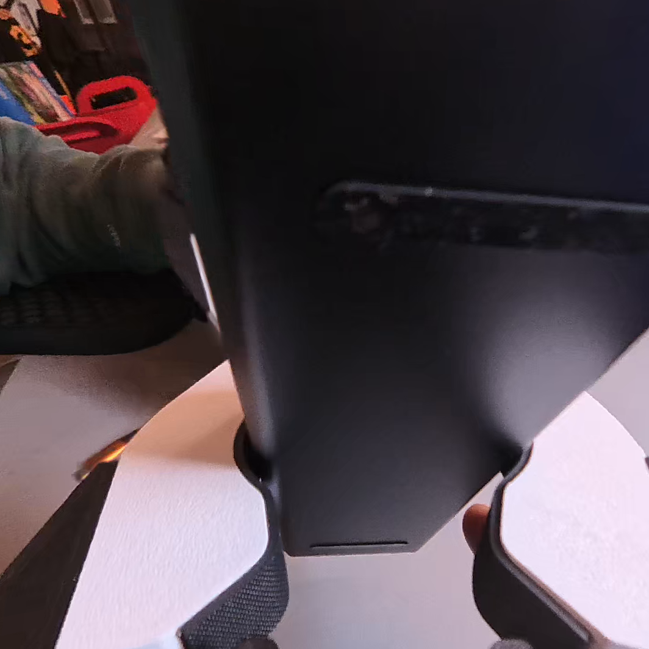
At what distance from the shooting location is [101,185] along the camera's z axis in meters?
0.423

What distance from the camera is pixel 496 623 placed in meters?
0.067

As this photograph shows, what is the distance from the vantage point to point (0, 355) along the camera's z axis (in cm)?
41.4

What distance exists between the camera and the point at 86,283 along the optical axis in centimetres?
46.3

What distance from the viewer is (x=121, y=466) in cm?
9.0

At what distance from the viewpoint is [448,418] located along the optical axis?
7.5cm

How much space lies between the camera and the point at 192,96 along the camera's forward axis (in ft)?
0.134

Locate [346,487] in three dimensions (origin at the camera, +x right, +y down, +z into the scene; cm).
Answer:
(0.5, 3.3, 9.4)

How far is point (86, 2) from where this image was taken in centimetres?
281.0

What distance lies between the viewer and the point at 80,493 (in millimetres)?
85

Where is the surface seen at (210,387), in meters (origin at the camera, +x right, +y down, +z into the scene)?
(-0.024, 0.015, 0.112)

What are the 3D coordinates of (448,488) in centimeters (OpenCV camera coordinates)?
(2.6, 3.4, 9.5)
